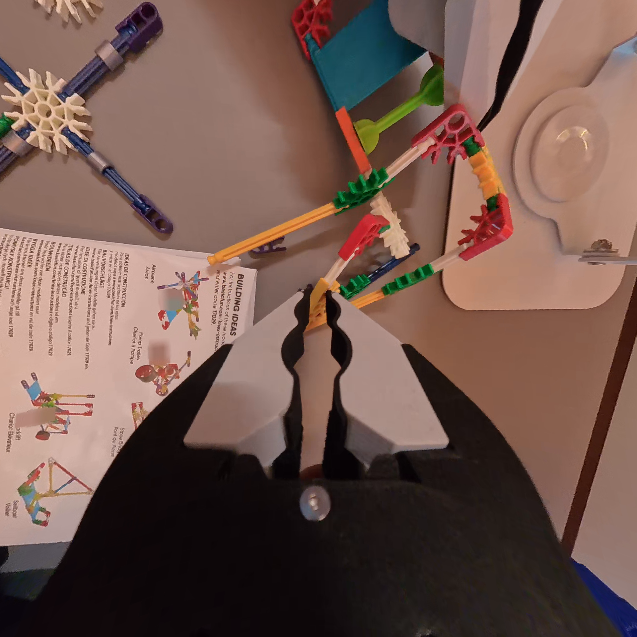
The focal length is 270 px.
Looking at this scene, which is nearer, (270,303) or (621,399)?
(270,303)

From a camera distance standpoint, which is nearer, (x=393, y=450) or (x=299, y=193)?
(x=393, y=450)

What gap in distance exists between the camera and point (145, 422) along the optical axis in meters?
0.068

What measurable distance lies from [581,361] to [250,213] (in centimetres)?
31.4

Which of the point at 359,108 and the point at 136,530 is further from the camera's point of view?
the point at 359,108

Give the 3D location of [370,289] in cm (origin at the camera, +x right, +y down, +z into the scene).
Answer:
(3.8, -2.2, 19.8)

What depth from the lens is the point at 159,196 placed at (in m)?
0.166

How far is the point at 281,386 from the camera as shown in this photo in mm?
78

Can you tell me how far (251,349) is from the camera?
0.300ft

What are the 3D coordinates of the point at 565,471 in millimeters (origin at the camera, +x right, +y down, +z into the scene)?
(252, 157, 273)

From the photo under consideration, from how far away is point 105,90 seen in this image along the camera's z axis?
0.150m

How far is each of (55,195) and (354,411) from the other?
0.208 m

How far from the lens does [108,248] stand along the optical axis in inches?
6.08

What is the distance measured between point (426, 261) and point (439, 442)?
165mm

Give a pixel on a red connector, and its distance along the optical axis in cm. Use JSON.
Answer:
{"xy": [362, 234], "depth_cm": 13.1}

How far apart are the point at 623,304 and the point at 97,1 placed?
0.430m

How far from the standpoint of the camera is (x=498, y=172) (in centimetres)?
19.3

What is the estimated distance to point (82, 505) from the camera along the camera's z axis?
0.553 ft

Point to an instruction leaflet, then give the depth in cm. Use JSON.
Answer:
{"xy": [86, 344], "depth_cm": 15.9}

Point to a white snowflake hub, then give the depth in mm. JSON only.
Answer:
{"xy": [44, 110], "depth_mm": 144}
